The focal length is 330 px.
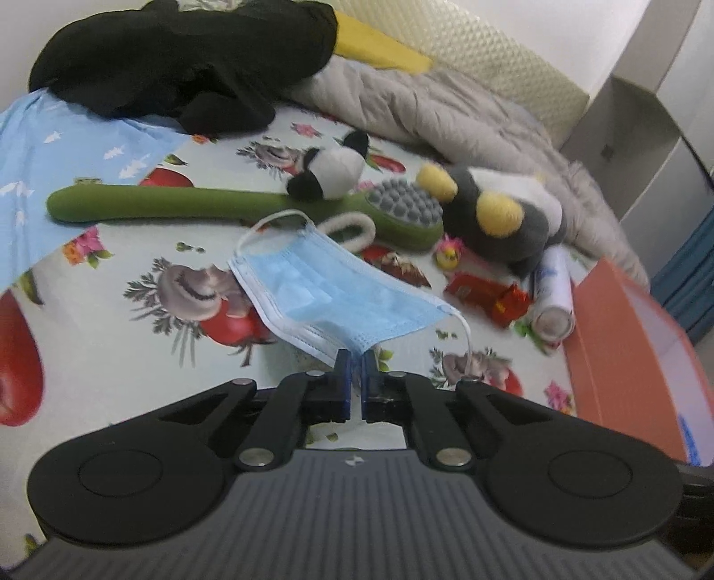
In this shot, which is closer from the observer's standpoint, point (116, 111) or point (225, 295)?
point (225, 295)

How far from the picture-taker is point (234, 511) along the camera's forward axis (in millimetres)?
43

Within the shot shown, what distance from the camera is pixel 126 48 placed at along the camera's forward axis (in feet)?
1.036

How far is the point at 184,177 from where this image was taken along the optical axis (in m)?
0.325

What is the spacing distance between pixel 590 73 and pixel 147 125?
2.357 metres

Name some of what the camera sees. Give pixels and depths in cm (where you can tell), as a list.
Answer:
- small panda plush (333,172): 31.0 cm
- bed (112,339): 17.9 cm
- white spray can (554,295): 38.4 cm
- white fuzzy hair tie (353,228)
- face mask (339,295)
- grey penguin plush (500,219): 34.7 cm

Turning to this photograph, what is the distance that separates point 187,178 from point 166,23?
0.945 ft

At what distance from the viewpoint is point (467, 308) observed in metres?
0.366

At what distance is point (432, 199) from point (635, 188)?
1.994m

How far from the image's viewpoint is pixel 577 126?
1623 mm

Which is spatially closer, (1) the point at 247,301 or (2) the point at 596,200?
(1) the point at 247,301

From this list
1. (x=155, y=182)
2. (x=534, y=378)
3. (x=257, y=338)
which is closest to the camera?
(x=257, y=338)

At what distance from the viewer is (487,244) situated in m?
0.409

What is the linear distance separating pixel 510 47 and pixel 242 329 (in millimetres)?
2031

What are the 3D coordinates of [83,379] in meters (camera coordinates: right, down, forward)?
(-0.171, 0.063, 0.150)

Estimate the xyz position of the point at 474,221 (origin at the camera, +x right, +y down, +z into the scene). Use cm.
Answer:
(15.2, -7.4, 40.7)

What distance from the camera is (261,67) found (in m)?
0.418

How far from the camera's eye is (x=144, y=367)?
0.179 meters
